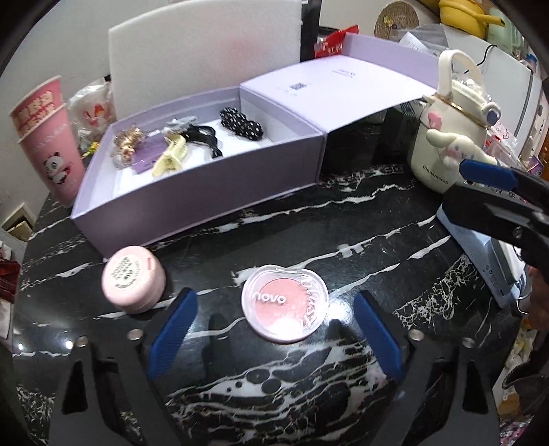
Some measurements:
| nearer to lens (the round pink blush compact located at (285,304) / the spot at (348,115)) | The round pink blush compact located at (285,304) |
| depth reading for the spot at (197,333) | 0.119m |
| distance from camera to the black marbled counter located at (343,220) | 0.182m |
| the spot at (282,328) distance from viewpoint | 0.116m |
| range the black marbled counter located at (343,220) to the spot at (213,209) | 0.114m |
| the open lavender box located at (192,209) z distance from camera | 0.160m |
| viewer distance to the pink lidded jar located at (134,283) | 0.114m |
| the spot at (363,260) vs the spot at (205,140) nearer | The spot at (363,260) |
